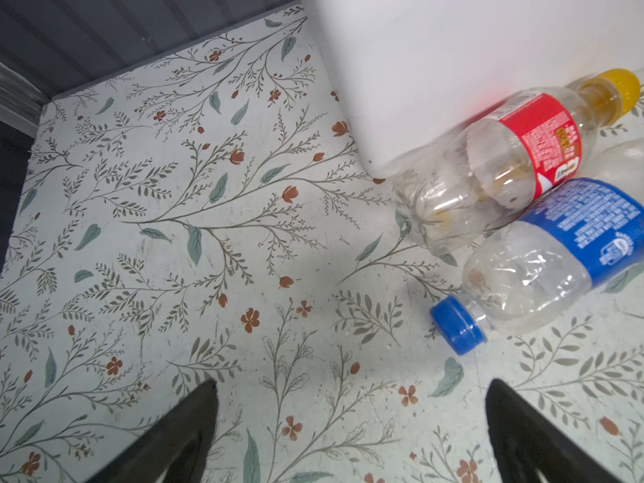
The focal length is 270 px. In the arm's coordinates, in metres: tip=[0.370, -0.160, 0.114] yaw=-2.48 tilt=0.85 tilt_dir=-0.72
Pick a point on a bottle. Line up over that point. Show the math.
Bottle: pixel (616, 215)
Where the gripper would land: (378, 375)
Offset right in the image ≈ 0.129 m
Offset up in the image ≈ 0.073 m
Image right, in the arm's axes = (cos(yaw), sin(yaw)) = (cos(-2.48), sin(-2.48)) = (-0.789, -0.614)
Image up, in the arm's axes = (-sin(yaw), cos(yaw)) = (0.614, -0.789)
Move = offset right × image right + offset up × image up = 0.129 × (-0.789, -0.614) + 0.073 × (0.614, -0.789) = (-0.057, -0.137) m
New position = tip + move = (0.370, -0.160) + (-0.057, -0.137) = (0.313, -0.297) m
Distance to move = √((-0.057)² + (-0.137)²) = 0.148 m
Lined up before moving (within 0.02 m)? 0.148 ≥ 0.02, so no
